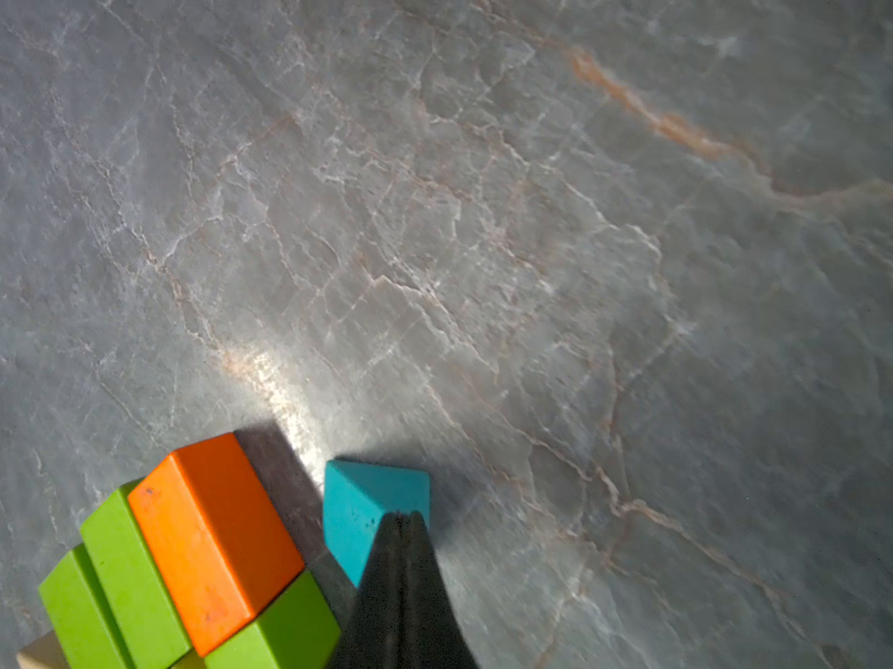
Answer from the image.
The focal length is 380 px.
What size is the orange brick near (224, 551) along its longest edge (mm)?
58 millimetres
